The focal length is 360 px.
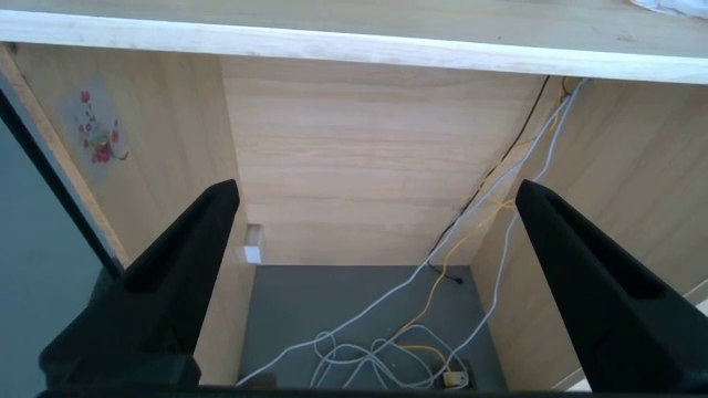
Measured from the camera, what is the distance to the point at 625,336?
81mm

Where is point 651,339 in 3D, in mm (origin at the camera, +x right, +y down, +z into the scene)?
(61, 26, 74)

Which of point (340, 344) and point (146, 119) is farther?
point (340, 344)

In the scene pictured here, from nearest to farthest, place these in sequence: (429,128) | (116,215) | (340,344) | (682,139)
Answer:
(116,215), (682,139), (429,128), (340,344)

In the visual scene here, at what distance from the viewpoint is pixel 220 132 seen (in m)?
0.697

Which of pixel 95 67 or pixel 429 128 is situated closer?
pixel 95 67

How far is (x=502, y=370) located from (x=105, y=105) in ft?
3.605

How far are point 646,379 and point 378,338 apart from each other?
40.38 inches

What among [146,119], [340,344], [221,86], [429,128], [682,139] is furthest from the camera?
[340,344]

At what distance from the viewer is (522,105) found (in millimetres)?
791

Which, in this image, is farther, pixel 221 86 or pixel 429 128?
pixel 429 128

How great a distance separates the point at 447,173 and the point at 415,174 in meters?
0.082

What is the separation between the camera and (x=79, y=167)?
1.003 feet

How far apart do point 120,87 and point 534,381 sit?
3.345 feet

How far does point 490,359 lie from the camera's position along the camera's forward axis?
3.418 ft

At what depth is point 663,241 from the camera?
0.576 metres

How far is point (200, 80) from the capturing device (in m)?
0.578

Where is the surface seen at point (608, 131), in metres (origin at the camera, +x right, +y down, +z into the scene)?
(0.480, -0.152, 0.668)

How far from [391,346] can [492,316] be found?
31.7 centimetres

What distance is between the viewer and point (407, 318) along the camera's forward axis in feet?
3.565

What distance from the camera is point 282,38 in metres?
0.237

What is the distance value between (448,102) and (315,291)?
26.33 inches

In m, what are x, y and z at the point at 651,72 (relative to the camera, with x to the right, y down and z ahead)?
(0.224, -0.105, 0.268)
